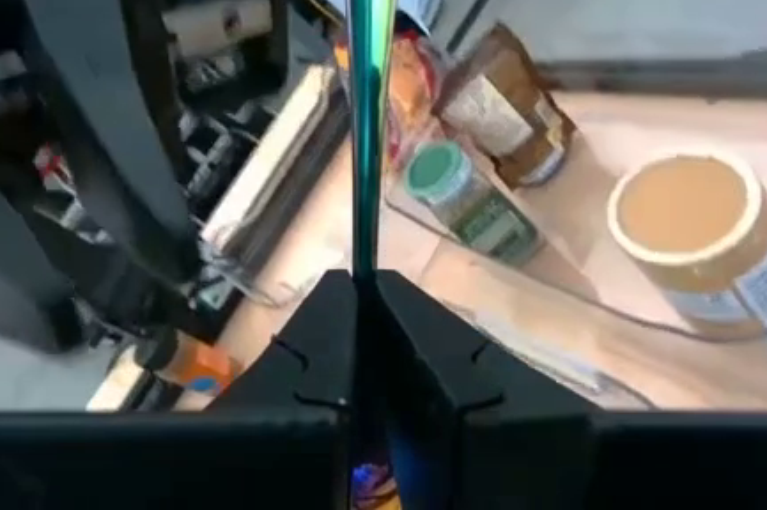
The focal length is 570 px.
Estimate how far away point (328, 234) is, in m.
0.611
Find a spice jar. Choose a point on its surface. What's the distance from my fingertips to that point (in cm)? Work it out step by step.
Where the fingertips would meet: at (359, 292), depth ≈ 10.9 cm
Spice jar: at (468, 202), depth ≈ 37.5 cm
Ahead = object depth - fingertip depth = 37.5 - 10.9 = 26.6 cm
Right of the fingertips ≈ 9.8 cm
Down from the fingertips ≈ -1.3 cm
Distance = √(ahead² + right² + down²) = √(26.6² + 9.8² + (-1.3)²) = 28.4 cm
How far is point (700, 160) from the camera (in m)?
0.251
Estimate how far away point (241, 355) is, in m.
0.605
